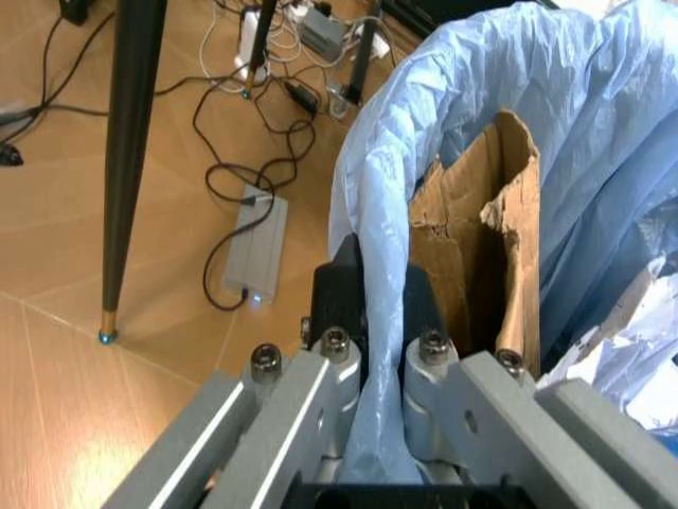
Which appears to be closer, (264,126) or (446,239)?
(446,239)

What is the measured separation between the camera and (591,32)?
0.472ft

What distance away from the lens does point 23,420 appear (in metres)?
0.621

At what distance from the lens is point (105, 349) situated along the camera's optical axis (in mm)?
718

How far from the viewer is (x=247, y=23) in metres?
1.177

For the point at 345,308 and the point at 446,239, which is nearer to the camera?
the point at 345,308

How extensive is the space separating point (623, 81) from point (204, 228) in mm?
927

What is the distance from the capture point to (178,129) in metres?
1.040

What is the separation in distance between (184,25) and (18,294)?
898mm

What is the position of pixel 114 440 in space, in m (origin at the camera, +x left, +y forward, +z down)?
(0.434, 0.660, 0.265)

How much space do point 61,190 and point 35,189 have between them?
0.161 ft

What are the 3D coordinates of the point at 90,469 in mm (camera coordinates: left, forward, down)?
(458, 629, 292)

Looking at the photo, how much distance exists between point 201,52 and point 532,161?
134.5 cm

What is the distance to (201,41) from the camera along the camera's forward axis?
4.119ft

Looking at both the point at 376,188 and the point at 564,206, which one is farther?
the point at 564,206

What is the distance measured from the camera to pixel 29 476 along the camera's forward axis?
1.947 ft

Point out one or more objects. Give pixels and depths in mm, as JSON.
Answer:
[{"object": "blue bag", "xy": [445, 137], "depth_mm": 153}]

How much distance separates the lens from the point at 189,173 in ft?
3.245
